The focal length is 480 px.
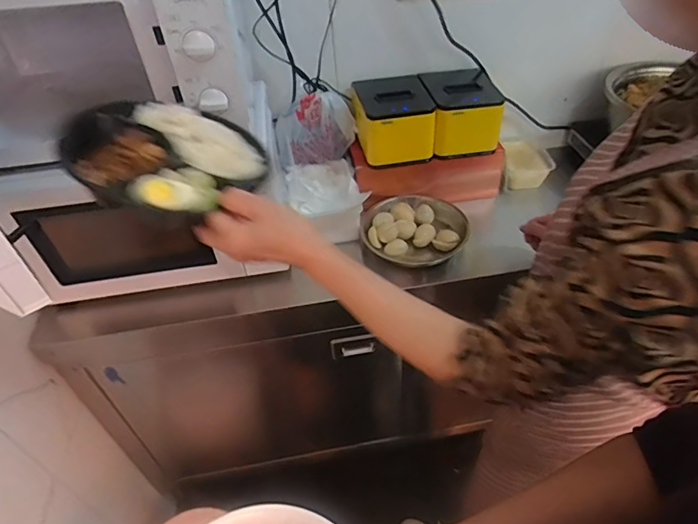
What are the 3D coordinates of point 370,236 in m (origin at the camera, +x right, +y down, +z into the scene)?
(0.044, -0.053, 0.979)

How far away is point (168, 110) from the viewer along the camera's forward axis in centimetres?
56.2

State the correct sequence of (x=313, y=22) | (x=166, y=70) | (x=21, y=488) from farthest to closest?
(x=313, y=22)
(x=21, y=488)
(x=166, y=70)

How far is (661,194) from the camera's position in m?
0.33

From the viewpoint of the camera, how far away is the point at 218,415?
1.41 meters

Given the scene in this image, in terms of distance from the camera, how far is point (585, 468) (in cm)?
36.7

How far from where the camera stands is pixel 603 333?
0.36 metres

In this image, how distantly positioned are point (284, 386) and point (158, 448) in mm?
377

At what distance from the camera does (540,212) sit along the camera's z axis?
3.633ft

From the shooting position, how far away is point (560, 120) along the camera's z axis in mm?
1256

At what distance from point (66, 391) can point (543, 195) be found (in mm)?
1104

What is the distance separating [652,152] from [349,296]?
297 mm

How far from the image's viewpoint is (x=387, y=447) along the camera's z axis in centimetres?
148.7

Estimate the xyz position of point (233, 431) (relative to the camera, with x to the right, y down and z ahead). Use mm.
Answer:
(-336, 496, 1428)

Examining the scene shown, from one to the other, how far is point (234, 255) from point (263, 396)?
1.04 m

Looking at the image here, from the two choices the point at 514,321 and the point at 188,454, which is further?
the point at 188,454

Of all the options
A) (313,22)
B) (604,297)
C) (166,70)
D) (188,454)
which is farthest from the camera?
(188,454)

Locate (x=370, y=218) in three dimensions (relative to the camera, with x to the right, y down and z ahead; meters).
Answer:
(0.047, -0.092, 1.012)

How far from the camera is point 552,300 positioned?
38.9 cm

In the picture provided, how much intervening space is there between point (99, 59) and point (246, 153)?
46.7cm

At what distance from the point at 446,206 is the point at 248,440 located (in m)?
0.93

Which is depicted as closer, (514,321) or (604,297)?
(604,297)

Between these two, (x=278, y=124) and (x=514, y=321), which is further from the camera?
(x=278, y=124)
